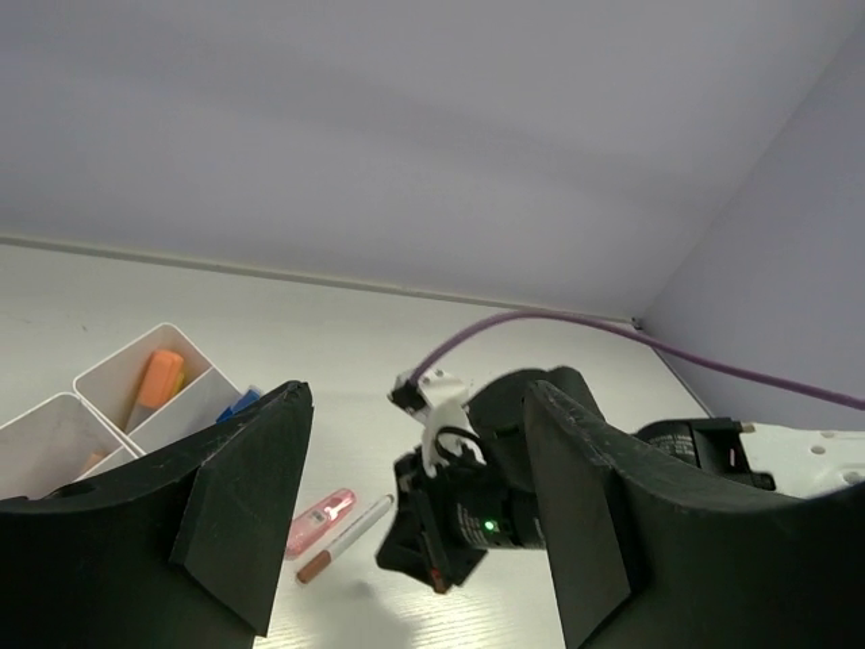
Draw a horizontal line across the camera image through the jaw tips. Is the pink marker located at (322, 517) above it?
no
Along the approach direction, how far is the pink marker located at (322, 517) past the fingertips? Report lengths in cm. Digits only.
8.8
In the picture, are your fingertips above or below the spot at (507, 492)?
above
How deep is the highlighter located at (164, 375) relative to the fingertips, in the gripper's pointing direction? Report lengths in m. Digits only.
0.145
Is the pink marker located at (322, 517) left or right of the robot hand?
left
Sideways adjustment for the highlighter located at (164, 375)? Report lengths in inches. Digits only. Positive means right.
-7.9
